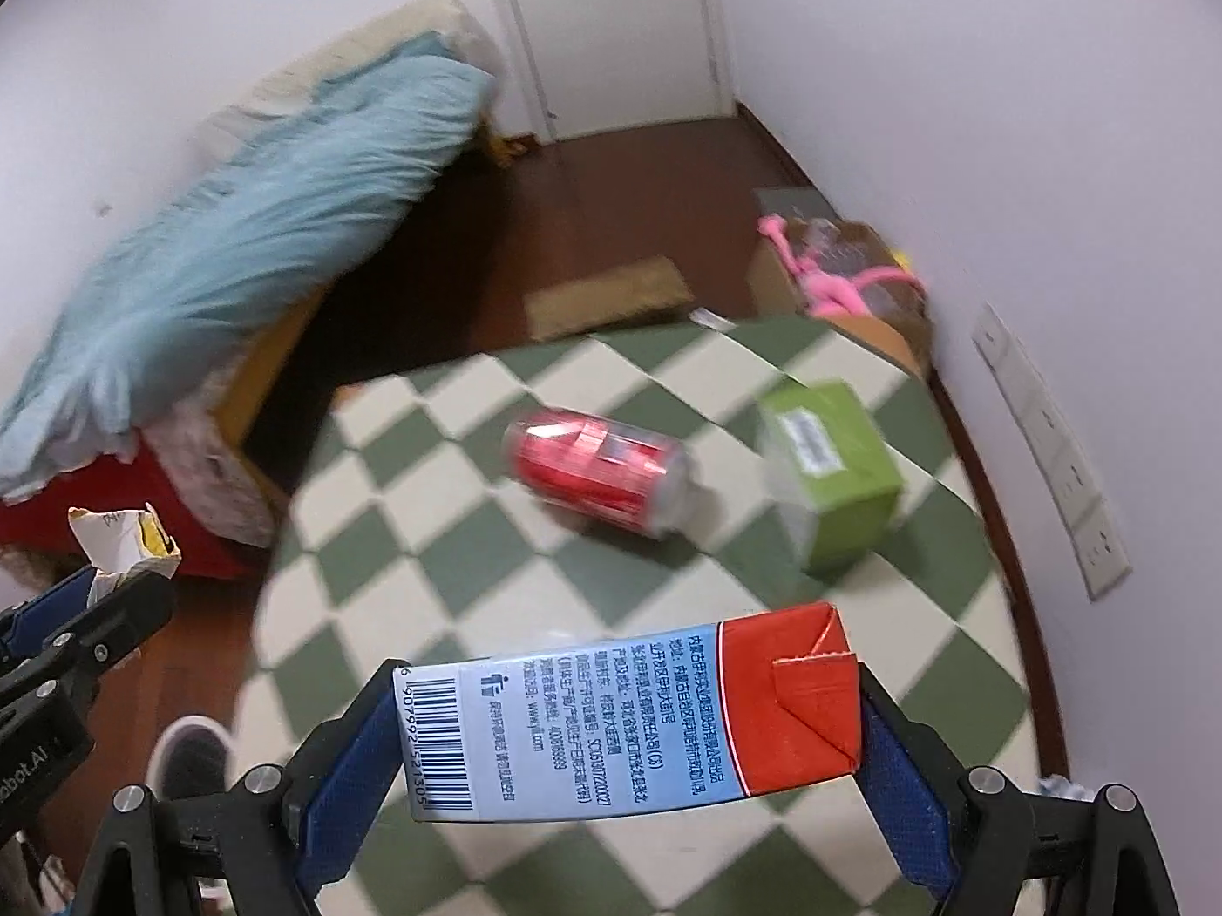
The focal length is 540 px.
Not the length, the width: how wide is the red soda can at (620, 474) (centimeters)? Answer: 5.9 cm.
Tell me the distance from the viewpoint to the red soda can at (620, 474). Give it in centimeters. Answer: 30.9 cm.
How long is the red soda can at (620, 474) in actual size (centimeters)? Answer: 12.4 cm.
